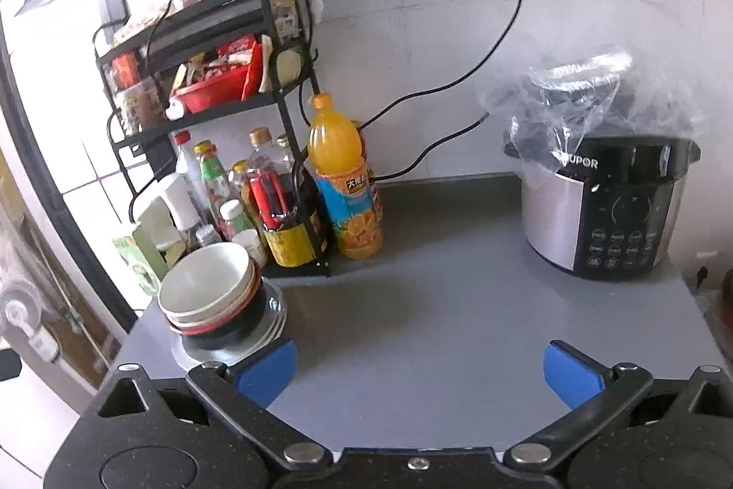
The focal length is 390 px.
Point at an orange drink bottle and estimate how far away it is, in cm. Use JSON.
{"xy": [343, 186], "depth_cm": 58.2}
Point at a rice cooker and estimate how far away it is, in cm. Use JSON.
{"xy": [605, 213], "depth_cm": 44.6}
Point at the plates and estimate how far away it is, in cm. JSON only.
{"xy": [276, 314], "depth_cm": 52.7}
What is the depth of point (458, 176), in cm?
76.4
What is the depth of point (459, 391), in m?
0.448
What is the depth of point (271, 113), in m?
0.684
